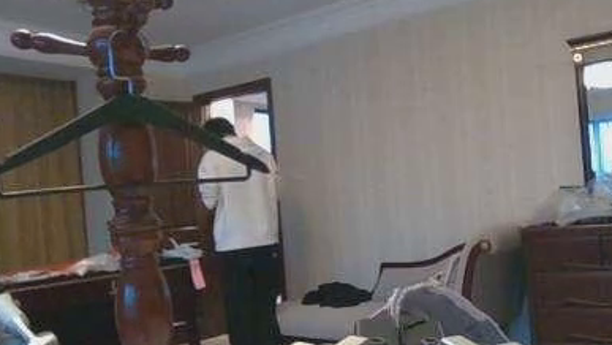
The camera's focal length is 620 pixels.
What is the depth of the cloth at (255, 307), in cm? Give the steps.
True size ~ 29.6 cm
Edges: (225, 308), (274, 307)
Size in pixels = sqrt((274 - 225)**2 + (308 - 307)**2) = 49 px
Distance from the camera = focal length * true size / size in pixels = 620 * 29.6 / 49 = 374.5 cm
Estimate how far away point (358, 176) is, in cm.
443.8
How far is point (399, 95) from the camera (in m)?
4.223
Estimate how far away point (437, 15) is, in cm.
403.3
